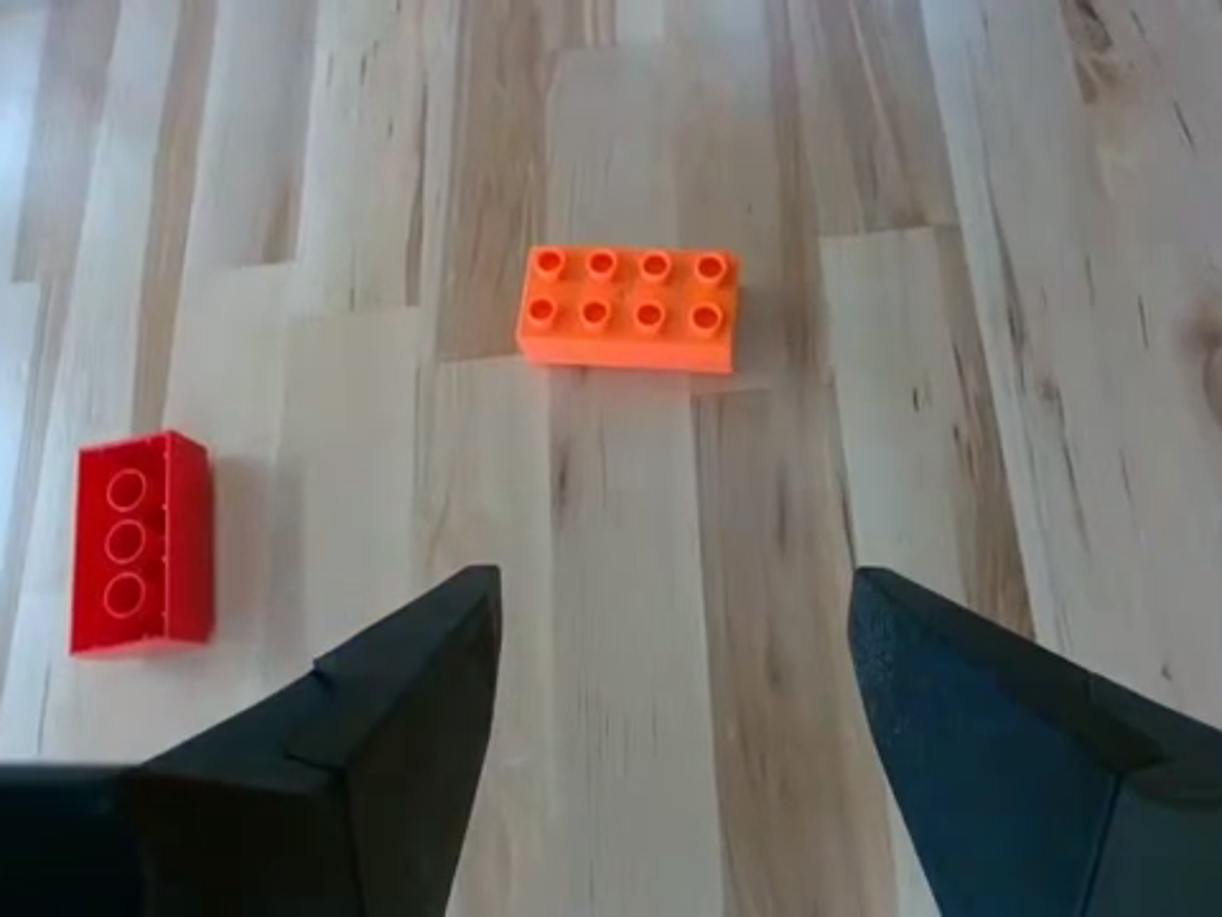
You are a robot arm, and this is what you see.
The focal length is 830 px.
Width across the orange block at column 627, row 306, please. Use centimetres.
3.6cm
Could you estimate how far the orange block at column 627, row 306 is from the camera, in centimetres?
24.3cm
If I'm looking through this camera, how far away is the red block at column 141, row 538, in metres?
0.249m
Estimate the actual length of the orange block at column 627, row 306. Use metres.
0.064m
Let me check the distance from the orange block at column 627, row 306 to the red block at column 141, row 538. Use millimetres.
163mm
